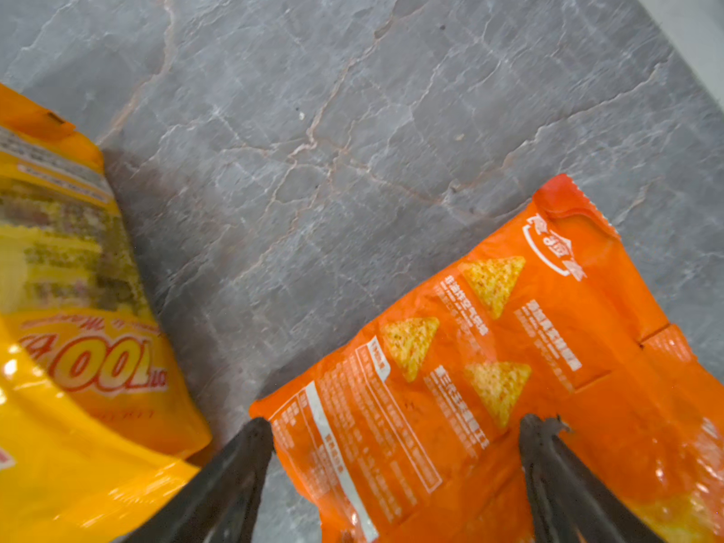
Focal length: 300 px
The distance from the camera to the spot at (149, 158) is 16.3 cm.
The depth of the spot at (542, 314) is 9.0 cm.
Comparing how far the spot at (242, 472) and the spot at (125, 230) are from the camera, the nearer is the spot at (242, 472).
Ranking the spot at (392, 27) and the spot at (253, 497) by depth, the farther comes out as the spot at (392, 27).
